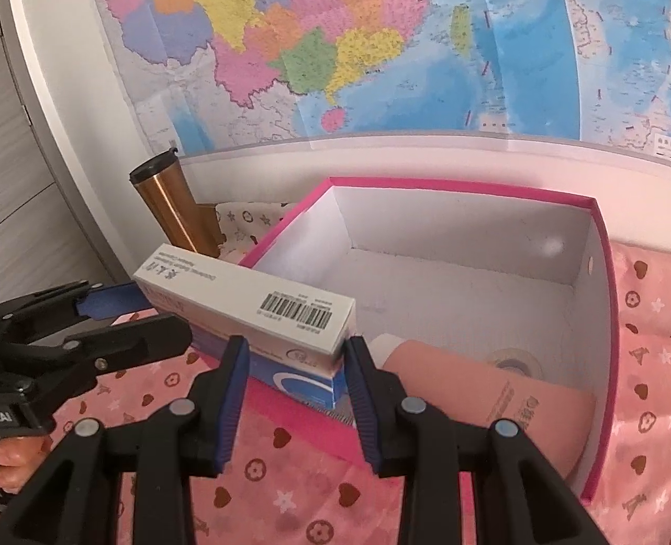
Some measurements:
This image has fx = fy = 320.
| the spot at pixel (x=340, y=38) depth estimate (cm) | 27.3 |
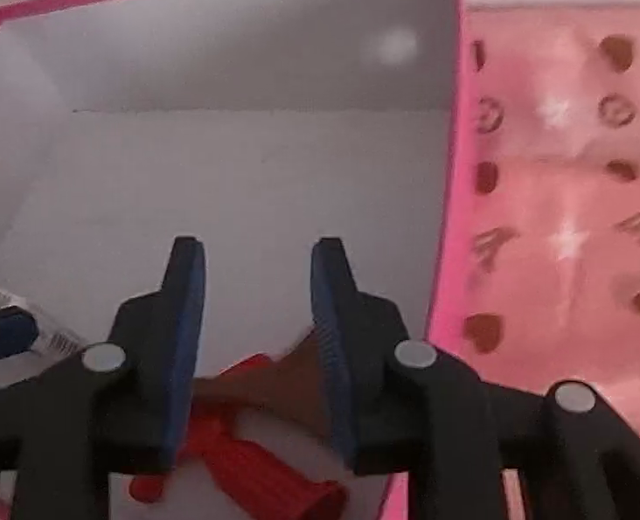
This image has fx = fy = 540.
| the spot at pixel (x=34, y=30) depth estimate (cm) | 28.4 |
